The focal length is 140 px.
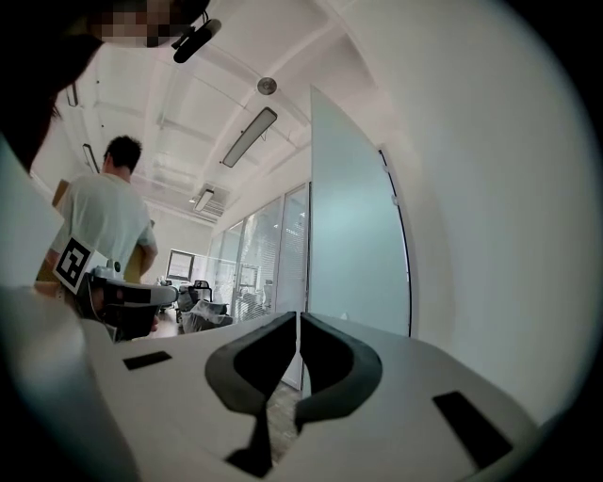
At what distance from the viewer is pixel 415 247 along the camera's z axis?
81.0 centimetres

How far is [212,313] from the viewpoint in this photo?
4.331ft

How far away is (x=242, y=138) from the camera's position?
1.558m

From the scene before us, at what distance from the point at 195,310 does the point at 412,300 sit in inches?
81.04

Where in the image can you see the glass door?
(358,235)

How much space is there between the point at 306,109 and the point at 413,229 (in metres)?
2.436

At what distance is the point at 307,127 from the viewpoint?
213.5 centimetres

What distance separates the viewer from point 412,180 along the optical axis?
891 millimetres

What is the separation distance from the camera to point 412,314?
0.721 metres

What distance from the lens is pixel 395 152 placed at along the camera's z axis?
1.029 metres

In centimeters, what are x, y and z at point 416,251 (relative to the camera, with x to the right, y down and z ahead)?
(78.6, 7.5, 80.0)

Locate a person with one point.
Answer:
[103,226]

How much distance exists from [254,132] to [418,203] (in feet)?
6.261

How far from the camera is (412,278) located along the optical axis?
30.98 inches

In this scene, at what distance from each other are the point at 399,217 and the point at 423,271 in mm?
434

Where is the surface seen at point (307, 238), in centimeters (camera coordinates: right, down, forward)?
(7.8, -2.3, 151.2)
